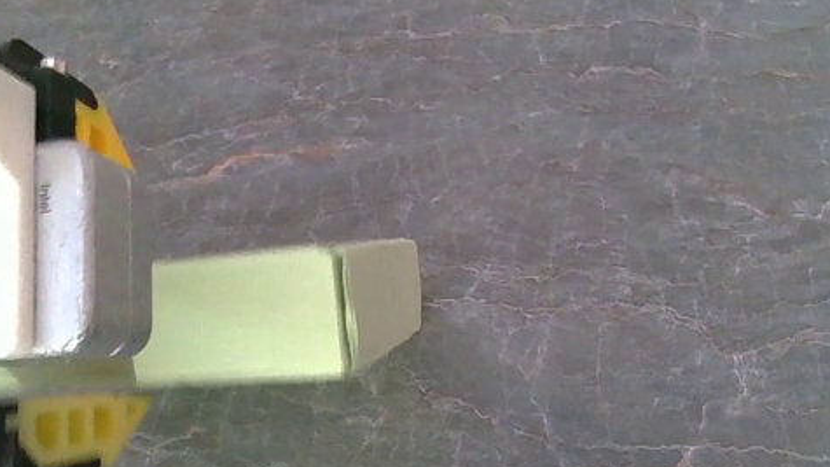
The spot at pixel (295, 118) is 0.0 centimetres above the work surface.
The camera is 26.2 centimetres above the work surface.
